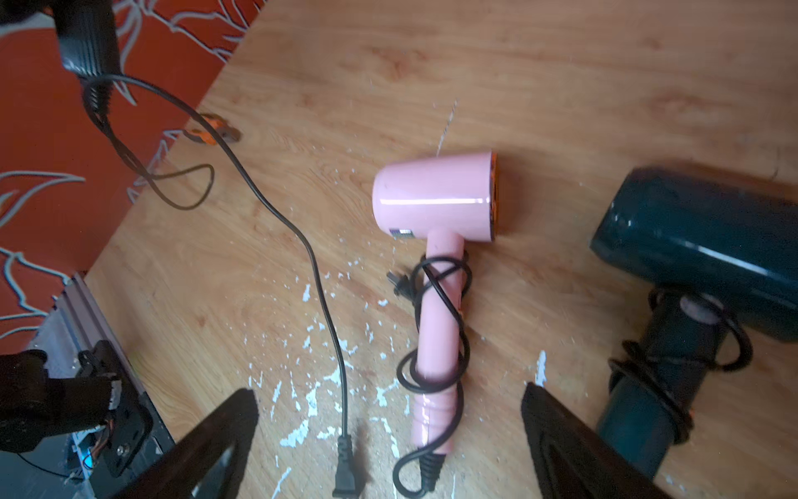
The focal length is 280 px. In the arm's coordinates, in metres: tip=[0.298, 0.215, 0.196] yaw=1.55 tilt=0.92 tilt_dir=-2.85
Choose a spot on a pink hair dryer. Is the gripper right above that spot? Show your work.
Pink hair dryer: pixel (432, 198)
Going straight down, the gripper lands at: (457, 384)
Offset right in the image ~ -0.006 m
Offset up in the image ~ 0.138 m
Image right, in the arm's axes = (cos(yaw), sin(yaw)) = (cos(1.55), sin(1.55)) = (0.021, 1.000)
Image up, in the arm's axes = (-sin(yaw), cos(yaw)) = (-1.000, 0.021)
Move = offset right * image right + offset up * image up = -0.006 * (0.021, 1.000) + 0.138 * (-1.000, 0.021) = (-0.138, -0.003) m
Goal = tip + move = (0.298, 0.215) + (-0.138, -0.003) = (0.160, 0.212) m
Distance to move = sqrt((-0.138)**2 + (-0.003)**2) = 0.138 m
Lined up (within 0.02 m)? 0.138 >= 0.02, so no
